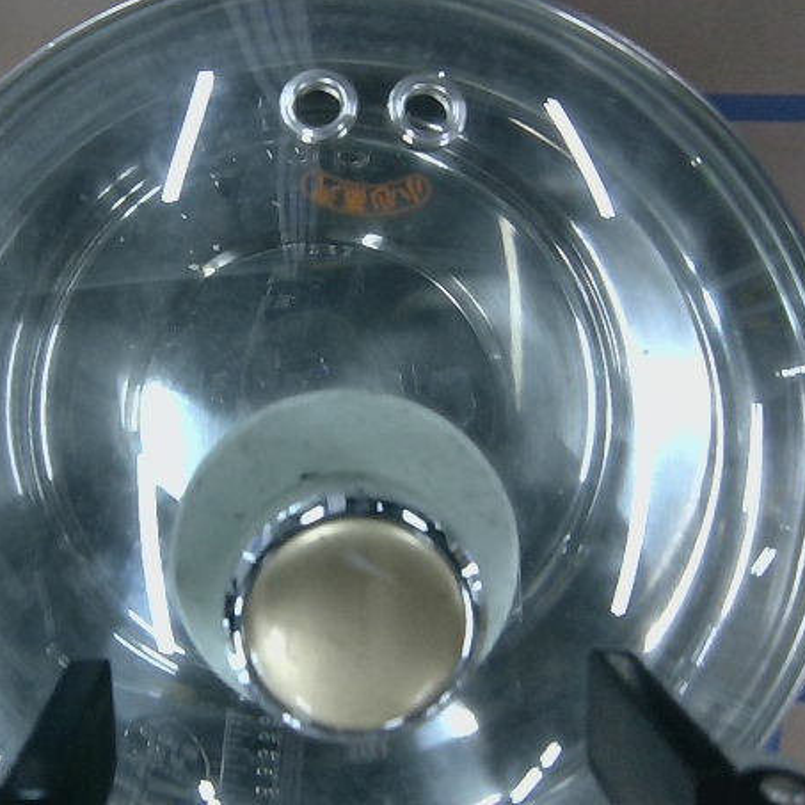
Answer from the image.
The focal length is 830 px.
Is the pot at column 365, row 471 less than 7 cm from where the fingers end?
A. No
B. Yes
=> B. Yes
